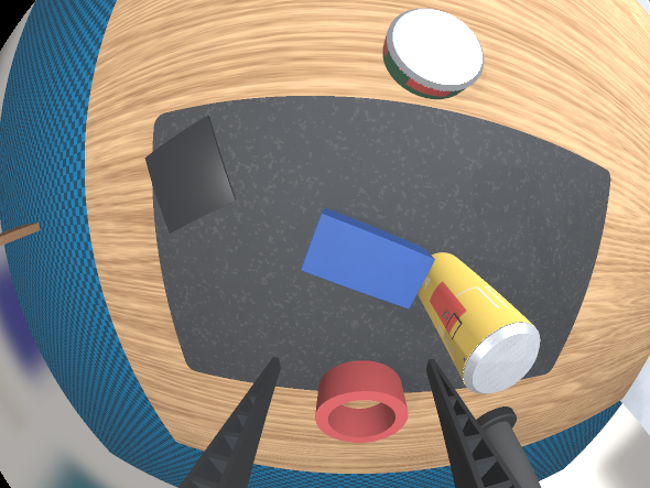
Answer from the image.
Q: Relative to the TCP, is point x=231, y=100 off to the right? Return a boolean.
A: false
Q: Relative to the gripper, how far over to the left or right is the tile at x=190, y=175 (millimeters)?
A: Maybe 160 millimeters to the left.
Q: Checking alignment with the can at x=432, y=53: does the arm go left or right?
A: Right, no doubt.
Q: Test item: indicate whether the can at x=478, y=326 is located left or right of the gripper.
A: I'm going with right.
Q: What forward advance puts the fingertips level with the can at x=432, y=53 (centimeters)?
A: Around 9.6 centimeters to go.
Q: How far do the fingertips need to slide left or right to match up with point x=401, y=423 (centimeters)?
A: 5.6 centimeters to the right or so.
